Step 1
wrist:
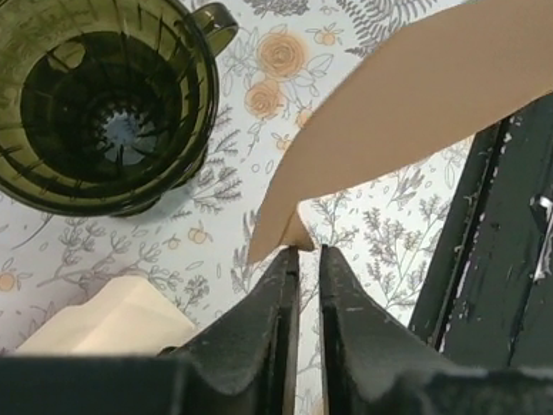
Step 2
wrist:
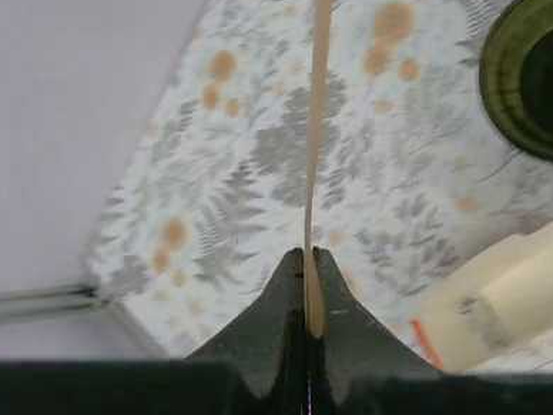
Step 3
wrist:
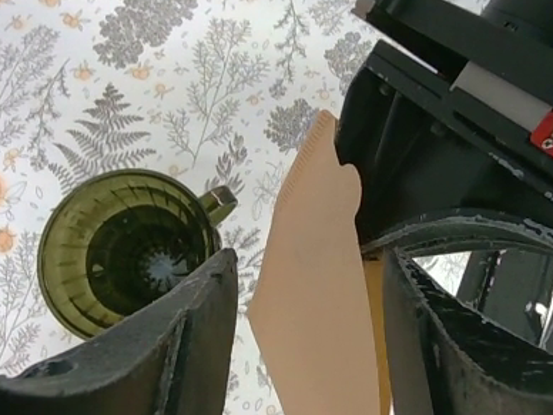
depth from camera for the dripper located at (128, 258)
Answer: 40.0 cm.
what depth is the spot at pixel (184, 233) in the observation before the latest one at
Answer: 70.6 cm.
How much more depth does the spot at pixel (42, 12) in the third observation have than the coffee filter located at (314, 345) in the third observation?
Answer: 40.0 cm.
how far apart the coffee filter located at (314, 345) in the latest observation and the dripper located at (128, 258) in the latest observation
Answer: 23.2 cm.
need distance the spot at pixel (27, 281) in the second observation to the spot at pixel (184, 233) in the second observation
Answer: 22.9 cm.
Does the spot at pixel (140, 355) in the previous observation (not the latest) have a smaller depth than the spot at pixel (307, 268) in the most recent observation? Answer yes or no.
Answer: No.
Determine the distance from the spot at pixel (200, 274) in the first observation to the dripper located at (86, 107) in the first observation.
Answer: 17.9 cm.
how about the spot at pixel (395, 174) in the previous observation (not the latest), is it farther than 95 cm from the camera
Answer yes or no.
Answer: No.
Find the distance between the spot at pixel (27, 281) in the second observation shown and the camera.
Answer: 76.0 cm.
